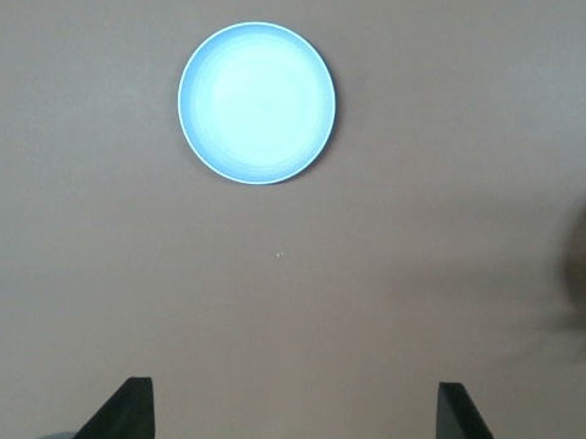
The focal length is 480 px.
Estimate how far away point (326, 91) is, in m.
0.605
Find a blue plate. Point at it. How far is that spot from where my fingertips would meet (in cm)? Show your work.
Where the fingertips would meet: at (295, 410), depth ≈ 16.4 cm
Blue plate: at (256, 98), depth ≈ 61.7 cm
Forward = object depth − fingertip depth = 61.7 − 16.4 = 45.3 cm
Right of the fingertips ≈ -7.8 cm
Down from the fingertips ≈ -22.8 cm
Total distance = √(forward² + right² + down²) = √(45.3² + (-7.8)² + (-22.8)²) = 51.3 cm
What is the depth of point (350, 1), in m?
0.601
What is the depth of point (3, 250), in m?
0.672
